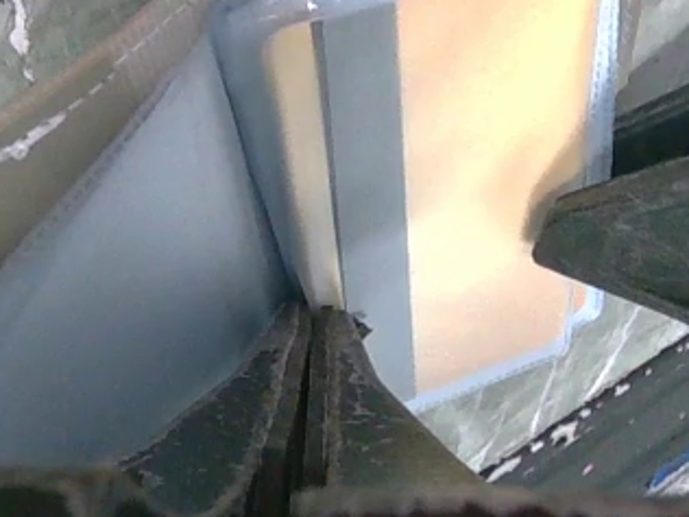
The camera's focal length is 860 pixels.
Q: What's the camera depth reading for the surface at (116,345) (cm)? Answer in JSON.
A: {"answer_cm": 14.2}
Q: how far the surface at (578,437) from the surface at (53,125)
In cm, please. Answer in JSON.
A: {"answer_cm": 18.2}
Q: Figure out whether the surface at (53,125) or the surface at (659,247) is nearer the camera. Answer in JSON.
A: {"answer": "surface at (53,125)"}
Q: The surface at (578,437) — depth (cm)? Answer in JSON.
A: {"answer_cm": 24.6}
Q: Which is more close to camera, the surface at (467,284) or the surface at (502,441)? Answer in JSON.
A: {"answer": "surface at (467,284)"}
Q: Say the depth of the surface at (679,481). In cm, please. Answer in JSON.
A: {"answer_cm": 29.4}
Q: For the log: distance between the surface at (679,481) and the surface at (502,441) (cm)? Answer in JSON.
A: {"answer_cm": 10.5}
